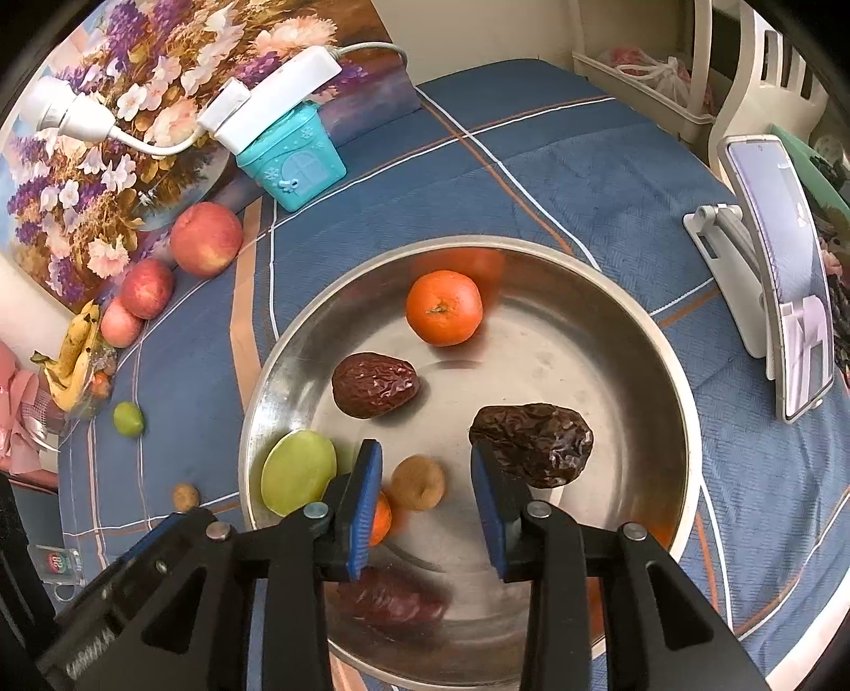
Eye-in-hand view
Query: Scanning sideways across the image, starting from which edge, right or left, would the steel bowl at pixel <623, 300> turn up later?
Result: left
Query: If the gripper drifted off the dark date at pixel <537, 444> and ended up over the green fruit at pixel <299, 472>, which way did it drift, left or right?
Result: left
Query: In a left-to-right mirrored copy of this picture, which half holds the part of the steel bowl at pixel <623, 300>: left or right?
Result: left
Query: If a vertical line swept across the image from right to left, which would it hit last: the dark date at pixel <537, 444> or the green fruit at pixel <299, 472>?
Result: the green fruit
